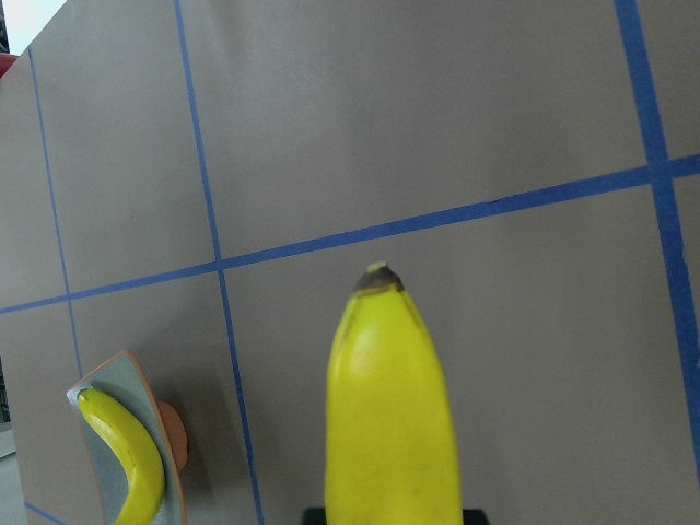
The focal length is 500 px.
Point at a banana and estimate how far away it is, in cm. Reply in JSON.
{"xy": [392, 459], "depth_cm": 13.2}
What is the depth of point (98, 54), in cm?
64.3
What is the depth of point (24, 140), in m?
0.831
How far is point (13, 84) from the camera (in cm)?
83.6
